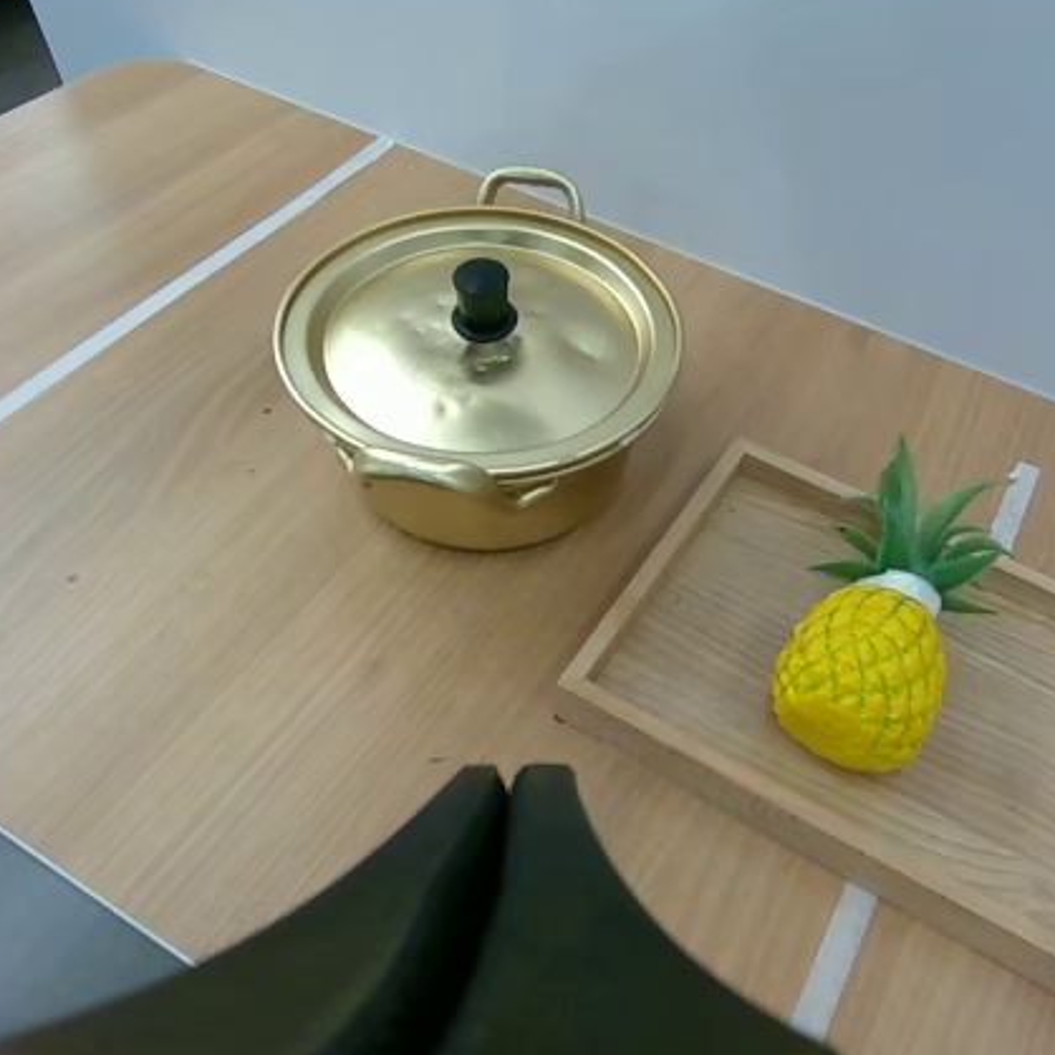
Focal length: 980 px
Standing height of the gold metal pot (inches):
4
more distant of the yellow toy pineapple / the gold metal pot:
gold metal pot
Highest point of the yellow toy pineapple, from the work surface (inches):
3
